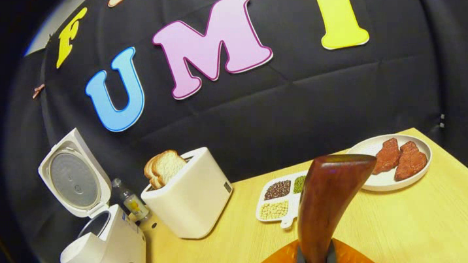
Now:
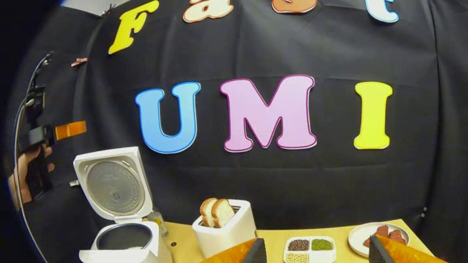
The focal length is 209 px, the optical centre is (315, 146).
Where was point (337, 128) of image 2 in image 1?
[294, 33]
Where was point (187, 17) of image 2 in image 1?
[111, 3]
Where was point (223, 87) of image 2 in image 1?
[155, 39]
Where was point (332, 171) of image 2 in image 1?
[304, 86]
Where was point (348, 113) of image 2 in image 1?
[303, 14]
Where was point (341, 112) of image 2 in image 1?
[293, 16]
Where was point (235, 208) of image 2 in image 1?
[188, 159]
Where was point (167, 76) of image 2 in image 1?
[104, 57]
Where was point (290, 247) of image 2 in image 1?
[267, 195]
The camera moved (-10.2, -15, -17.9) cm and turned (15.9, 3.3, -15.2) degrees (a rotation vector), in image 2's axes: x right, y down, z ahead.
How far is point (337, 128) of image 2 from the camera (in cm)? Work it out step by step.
Same point in image 1: (294, 33)
Lens distortion: too large to triangulate
Estimated depth ≈ 79.5 cm
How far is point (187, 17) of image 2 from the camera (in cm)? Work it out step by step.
Same point in image 1: (111, 3)
Lens distortion: too large to triangulate
Estimated depth ≈ 63.2 cm
